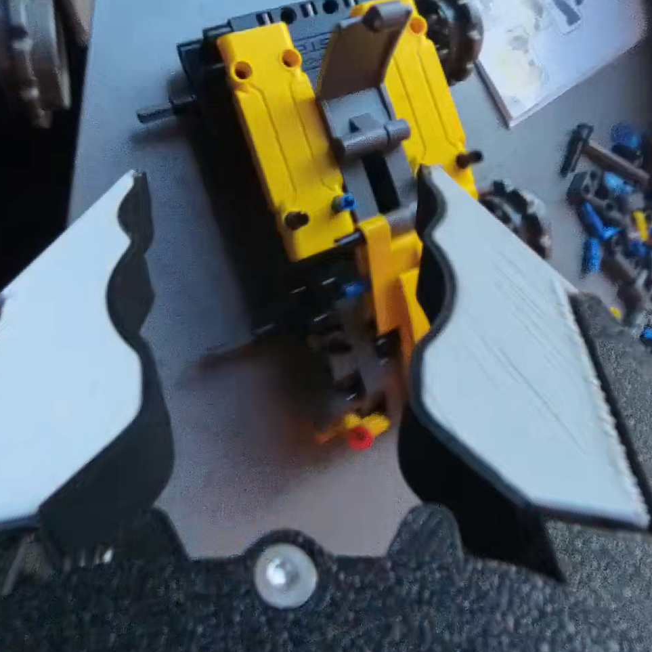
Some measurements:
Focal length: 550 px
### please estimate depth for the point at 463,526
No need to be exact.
From the viewpoint of this photo, the point at 463,526 is 8 centimetres away.

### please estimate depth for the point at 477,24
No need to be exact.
From the viewpoint of this photo, the point at 477,24 is 18 centimetres away.

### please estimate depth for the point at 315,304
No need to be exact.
From the viewpoint of this photo, the point at 315,304 is 18 centimetres away.

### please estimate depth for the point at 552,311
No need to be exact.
From the viewpoint of this photo, the point at 552,311 is 9 centimetres away.

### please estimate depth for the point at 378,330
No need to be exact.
From the viewpoint of this photo, the point at 378,330 is 17 centimetres away.

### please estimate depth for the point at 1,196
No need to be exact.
From the viewpoint of this photo, the point at 1,196 is 31 centimetres away.

